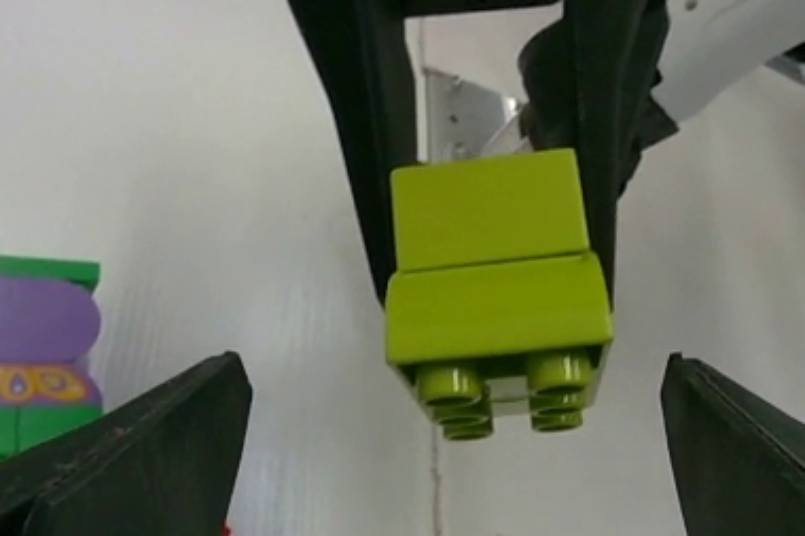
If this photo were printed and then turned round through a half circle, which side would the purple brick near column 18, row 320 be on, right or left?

right

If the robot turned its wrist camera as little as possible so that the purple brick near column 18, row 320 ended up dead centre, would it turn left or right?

left

